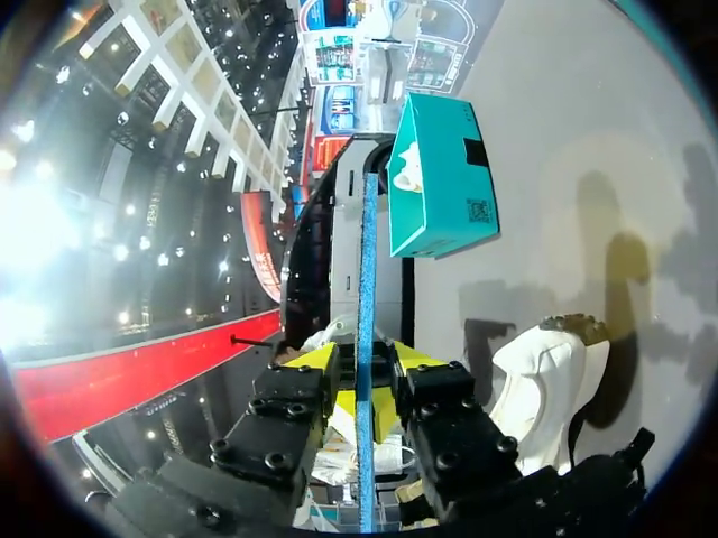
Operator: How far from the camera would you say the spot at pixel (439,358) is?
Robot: 2.1ft
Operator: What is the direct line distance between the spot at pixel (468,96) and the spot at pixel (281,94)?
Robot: 27.1ft
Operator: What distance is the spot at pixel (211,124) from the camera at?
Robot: 14.7ft
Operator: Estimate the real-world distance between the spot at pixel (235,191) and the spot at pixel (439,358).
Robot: 22.4ft
